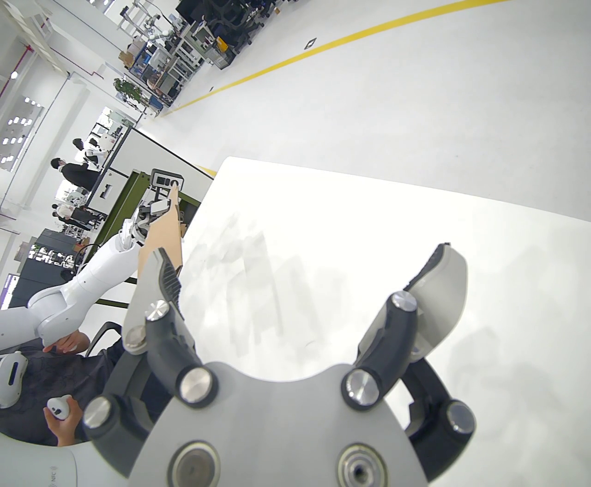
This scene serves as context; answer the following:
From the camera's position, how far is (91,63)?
12.846 feet

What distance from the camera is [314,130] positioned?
4.960 ft

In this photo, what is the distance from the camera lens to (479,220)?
259mm

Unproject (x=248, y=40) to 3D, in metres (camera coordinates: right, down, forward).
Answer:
(-0.587, -2.564, 2.865)

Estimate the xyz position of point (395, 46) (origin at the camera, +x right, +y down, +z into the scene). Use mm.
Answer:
(675, -1196, 1363)

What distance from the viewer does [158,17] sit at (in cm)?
319.9

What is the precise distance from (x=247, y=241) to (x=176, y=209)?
202mm

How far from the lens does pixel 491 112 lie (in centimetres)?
86.3

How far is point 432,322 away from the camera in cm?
7.2

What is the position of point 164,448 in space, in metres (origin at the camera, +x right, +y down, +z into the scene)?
(-0.029, 0.049, 0.044)

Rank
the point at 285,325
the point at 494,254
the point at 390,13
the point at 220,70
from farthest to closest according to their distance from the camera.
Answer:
1. the point at 220,70
2. the point at 390,13
3. the point at 285,325
4. the point at 494,254

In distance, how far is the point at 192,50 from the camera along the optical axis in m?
3.511

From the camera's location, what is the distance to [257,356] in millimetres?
404

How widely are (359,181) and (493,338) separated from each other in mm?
288

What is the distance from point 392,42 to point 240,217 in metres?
1.660

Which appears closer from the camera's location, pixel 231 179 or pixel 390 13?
pixel 231 179

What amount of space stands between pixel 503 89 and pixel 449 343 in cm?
121.0

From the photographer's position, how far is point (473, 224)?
261 millimetres

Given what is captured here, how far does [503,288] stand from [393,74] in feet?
4.964

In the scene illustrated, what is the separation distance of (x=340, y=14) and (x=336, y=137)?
145.3cm

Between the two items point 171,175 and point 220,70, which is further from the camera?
point 220,70

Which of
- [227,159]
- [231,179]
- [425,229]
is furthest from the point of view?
[227,159]
